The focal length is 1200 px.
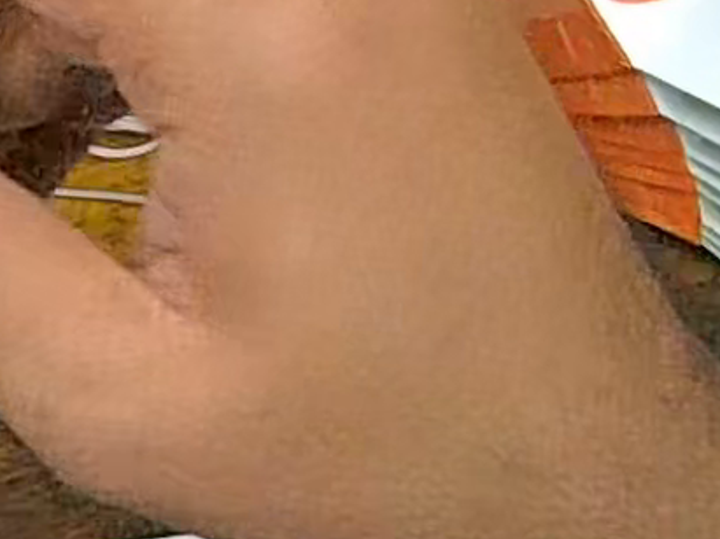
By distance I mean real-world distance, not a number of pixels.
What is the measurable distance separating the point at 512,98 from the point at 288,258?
41 mm

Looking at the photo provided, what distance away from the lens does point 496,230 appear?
0.530 feet

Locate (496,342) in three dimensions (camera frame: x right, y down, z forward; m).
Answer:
(0.018, 0.010, 0.162)

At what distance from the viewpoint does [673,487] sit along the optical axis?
0.603 ft

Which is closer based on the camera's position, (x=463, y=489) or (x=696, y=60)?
(x=463, y=489)

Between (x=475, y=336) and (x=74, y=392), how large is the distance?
52 mm

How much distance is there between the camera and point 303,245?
15.3 centimetres

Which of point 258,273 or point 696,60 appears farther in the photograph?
point 696,60

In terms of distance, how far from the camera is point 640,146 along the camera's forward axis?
50.1cm

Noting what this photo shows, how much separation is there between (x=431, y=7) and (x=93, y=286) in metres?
0.058

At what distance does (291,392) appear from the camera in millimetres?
159

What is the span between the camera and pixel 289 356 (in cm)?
15.7

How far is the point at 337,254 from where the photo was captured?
15.3 cm

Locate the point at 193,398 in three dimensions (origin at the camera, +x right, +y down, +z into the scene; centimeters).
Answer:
(-2.1, 1.6, 15.8)

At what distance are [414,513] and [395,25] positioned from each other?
67mm

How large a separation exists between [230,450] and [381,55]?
55 mm

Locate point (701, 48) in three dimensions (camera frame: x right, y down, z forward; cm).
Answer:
(12.9, -8.4, 44.3)

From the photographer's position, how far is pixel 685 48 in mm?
443

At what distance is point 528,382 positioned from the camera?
0.166m
